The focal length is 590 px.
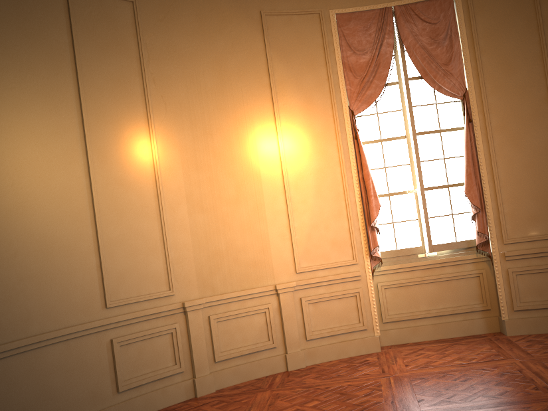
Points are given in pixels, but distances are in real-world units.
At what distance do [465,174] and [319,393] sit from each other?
9.28 feet

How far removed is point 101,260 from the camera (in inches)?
198

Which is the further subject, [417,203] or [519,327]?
[417,203]

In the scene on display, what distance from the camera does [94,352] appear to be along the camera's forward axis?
487 cm

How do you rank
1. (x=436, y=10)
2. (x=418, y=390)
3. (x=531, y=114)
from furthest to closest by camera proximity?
1. (x=436, y=10)
2. (x=531, y=114)
3. (x=418, y=390)

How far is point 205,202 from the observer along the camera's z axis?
5853 millimetres

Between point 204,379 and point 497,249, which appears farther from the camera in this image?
point 497,249

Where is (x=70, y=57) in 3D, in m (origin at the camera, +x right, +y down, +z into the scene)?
(-1.71, -1.25, 5.12)

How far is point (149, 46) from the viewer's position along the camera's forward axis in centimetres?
572

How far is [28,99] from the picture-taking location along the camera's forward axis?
15.5ft

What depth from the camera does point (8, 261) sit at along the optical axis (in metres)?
4.34

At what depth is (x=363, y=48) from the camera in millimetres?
6459

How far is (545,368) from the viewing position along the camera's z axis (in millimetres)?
4643

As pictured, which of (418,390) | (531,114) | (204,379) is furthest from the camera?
(531,114)

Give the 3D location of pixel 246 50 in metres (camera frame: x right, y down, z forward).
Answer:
(-0.28, -1.62, 6.25)

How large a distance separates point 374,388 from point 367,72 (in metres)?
3.35

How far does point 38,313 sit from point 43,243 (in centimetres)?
53

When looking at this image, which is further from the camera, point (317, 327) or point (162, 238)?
point (317, 327)

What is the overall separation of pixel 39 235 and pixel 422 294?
400cm

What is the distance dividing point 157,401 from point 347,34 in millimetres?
4232

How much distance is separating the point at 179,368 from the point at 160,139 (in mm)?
2141

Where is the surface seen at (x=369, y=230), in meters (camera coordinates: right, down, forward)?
(1.03, 0.26, 6.27)

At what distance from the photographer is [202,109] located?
5.96 m
